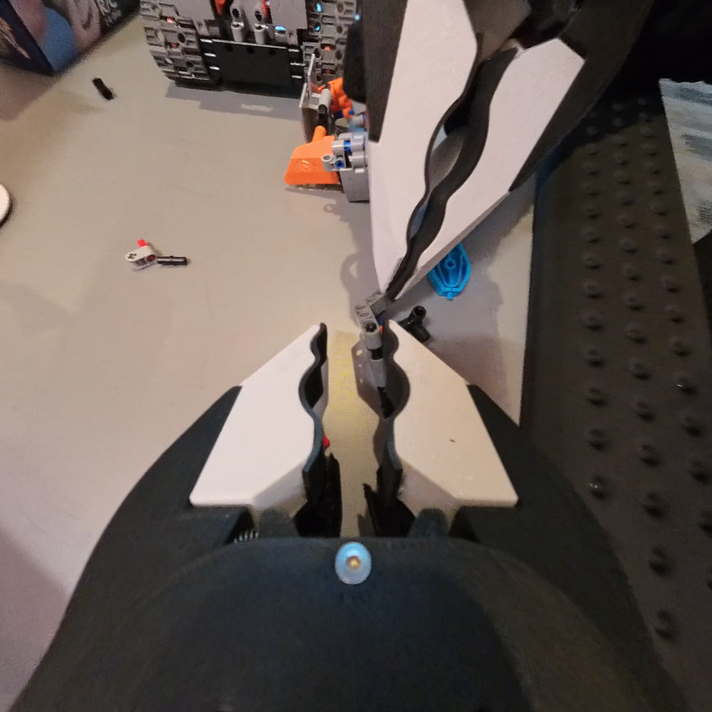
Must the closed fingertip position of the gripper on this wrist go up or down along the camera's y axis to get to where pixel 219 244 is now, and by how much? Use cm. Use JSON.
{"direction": "up", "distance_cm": 5.8}

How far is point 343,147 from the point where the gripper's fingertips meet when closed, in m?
0.112

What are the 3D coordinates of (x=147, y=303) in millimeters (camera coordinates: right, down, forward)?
(-123, -31, 176)

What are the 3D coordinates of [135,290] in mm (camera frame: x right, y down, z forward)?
(-132, -39, 178)

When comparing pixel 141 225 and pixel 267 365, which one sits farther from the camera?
pixel 141 225

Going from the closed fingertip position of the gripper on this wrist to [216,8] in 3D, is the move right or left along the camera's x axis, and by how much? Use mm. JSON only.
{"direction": "left", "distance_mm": 99}

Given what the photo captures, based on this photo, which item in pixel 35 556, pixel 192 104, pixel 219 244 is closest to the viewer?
pixel 35 556

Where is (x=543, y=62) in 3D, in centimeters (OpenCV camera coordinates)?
(6.1, -9.6, 9.7)

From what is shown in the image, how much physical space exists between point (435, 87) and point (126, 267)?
19.2 centimetres

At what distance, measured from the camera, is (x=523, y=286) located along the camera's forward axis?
0.197 meters

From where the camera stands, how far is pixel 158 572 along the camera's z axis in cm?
5.1

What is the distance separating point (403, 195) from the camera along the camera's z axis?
0.380ft

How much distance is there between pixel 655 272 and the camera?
0.182 m

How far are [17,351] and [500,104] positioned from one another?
0.252 meters

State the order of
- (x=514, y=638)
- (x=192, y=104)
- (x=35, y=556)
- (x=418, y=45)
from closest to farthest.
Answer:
(x=514, y=638) < (x=418, y=45) < (x=35, y=556) < (x=192, y=104)

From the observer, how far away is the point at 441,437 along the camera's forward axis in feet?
0.250

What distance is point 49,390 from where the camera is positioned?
0.154 meters

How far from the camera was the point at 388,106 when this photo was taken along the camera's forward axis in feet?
0.327

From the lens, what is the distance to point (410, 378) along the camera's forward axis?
3.80 inches

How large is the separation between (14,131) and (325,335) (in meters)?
0.304

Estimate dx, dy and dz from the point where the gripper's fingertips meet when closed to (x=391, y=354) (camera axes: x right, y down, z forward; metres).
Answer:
(0.014, 0.015, -0.032)

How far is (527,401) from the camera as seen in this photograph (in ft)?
0.533

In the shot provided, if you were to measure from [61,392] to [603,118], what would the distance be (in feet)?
1.360

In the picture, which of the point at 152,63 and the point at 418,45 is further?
the point at 152,63

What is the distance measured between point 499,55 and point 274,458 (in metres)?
0.147

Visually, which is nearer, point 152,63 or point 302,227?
point 302,227

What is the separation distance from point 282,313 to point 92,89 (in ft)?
0.878
